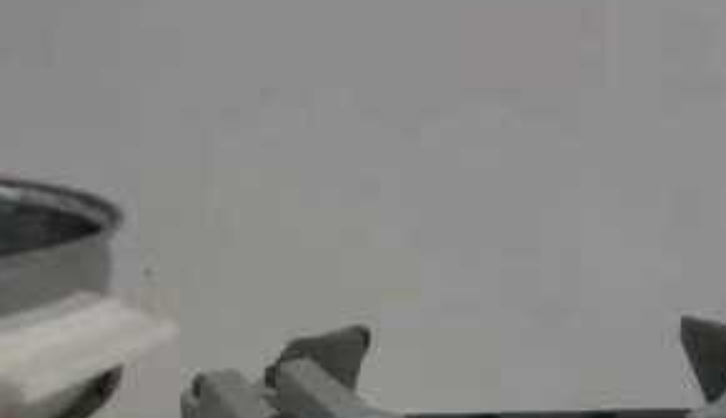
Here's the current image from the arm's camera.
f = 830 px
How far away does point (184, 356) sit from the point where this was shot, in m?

It's 0.682 m away.

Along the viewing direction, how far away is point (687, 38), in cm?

The depth is 52.9 cm.

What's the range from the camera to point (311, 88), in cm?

Around 62.3 cm.

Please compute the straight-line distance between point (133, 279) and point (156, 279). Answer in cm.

That's roughly 2.0 cm.

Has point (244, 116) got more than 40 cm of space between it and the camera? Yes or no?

Yes.

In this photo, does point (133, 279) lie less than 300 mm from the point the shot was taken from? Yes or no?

No.

